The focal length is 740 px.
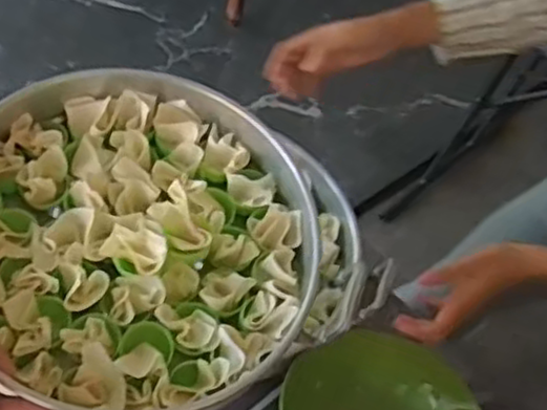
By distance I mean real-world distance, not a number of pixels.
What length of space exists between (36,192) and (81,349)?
0.17m

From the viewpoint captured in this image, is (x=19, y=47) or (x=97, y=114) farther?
(x=19, y=47)

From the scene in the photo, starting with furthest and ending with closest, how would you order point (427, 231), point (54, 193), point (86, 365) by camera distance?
1. point (427, 231)
2. point (54, 193)
3. point (86, 365)

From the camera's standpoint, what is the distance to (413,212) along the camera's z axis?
1.98 m

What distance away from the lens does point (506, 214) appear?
122.0 cm

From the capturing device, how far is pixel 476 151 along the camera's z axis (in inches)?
85.64

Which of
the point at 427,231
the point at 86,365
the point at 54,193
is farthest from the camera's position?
the point at 427,231

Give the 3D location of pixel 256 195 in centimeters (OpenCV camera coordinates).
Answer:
(-1.9, -0.9, 72.7)

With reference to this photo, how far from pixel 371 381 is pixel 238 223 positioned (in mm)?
256

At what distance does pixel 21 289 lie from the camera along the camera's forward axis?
61.9cm

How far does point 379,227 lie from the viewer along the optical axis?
1986 mm

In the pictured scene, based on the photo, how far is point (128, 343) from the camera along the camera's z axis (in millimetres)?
640

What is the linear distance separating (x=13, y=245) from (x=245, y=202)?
0.23m

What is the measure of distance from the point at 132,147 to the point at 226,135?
9.4 centimetres

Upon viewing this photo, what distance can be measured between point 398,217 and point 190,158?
1315 millimetres

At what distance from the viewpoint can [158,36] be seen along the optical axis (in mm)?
2206

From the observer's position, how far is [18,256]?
64.3cm

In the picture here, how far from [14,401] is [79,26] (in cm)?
180.9

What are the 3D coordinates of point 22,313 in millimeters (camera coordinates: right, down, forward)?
(-216, 93, 608)

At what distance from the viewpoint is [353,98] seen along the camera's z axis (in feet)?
7.53

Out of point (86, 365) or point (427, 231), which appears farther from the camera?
point (427, 231)

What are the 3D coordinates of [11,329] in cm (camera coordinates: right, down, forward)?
(-22.2, 10.6, 59.8)
